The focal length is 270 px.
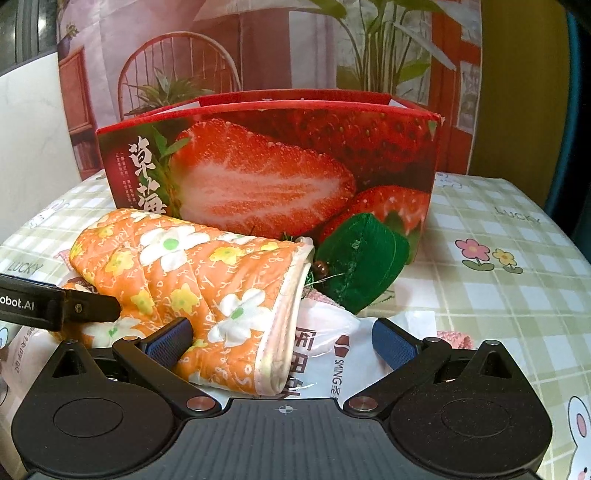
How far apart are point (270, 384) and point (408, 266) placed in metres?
0.17

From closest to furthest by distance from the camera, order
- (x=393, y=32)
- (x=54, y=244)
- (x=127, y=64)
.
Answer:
(x=54, y=244) → (x=393, y=32) → (x=127, y=64)

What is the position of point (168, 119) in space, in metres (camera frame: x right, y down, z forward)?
(-0.093, -0.111, 0.189)

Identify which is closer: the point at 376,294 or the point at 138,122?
the point at 376,294

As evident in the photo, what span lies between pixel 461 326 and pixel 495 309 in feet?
0.14

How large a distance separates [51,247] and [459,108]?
2.408 ft

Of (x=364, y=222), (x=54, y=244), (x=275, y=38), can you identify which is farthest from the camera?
(x=275, y=38)

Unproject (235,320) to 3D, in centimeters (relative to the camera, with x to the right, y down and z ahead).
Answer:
(-2.4, 3.1, 13.5)

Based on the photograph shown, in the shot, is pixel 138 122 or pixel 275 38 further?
pixel 275 38

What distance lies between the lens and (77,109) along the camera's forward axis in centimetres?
63.7

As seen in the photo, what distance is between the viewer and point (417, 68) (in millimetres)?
388

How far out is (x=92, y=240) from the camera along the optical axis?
0.19m

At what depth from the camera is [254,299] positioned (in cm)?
14.1

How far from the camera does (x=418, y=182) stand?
0.588 ft

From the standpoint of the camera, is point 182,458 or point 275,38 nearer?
point 182,458

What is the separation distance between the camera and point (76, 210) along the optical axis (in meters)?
0.36

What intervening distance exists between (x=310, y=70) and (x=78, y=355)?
1.903 feet

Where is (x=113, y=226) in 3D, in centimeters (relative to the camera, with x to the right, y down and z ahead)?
(-14.3, -2.6, 19.9)

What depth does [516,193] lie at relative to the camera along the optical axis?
1.198 feet

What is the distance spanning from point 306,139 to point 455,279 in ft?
0.56

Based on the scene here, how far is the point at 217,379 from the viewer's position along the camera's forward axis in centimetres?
12.0

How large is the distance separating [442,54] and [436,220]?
372mm

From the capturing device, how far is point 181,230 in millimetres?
193
